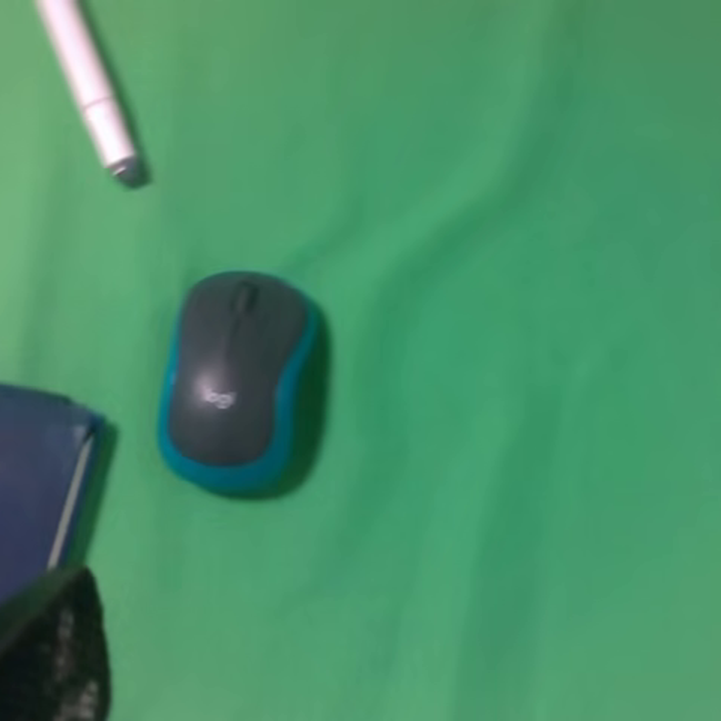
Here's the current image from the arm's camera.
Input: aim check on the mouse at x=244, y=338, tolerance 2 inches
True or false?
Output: False
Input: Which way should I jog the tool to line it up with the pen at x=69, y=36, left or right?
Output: Left
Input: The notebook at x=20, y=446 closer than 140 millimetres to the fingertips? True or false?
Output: False
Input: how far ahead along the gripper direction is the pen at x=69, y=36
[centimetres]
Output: 37.7 centimetres
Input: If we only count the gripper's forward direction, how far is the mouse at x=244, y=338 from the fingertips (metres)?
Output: 0.261 metres
